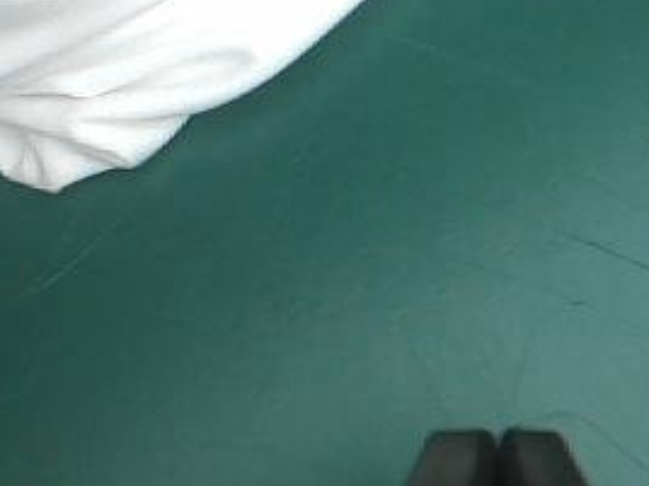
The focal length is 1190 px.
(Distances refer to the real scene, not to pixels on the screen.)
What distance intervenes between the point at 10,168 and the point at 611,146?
14.0 centimetres

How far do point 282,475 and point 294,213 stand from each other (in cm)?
6.0

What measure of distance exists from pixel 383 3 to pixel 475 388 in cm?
9.6

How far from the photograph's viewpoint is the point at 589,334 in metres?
0.27

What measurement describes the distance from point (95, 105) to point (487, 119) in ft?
0.30

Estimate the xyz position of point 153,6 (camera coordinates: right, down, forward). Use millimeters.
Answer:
(-40, -56, 289)

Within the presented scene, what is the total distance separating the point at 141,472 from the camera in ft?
0.90

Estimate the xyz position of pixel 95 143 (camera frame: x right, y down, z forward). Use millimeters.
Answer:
(-52, -23, 283)

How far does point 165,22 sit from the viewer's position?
289mm

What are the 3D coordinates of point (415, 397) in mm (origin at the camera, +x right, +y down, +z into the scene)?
(21, 35, 274)

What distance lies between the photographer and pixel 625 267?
0.908ft

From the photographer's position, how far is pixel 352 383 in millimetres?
276

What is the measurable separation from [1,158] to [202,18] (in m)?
0.06

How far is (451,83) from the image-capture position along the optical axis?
0.29 metres

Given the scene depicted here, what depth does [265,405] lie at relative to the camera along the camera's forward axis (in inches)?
10.87

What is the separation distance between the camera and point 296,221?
28.3cm

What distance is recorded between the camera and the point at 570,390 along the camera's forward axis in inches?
10.63

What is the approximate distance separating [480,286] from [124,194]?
8.5cm
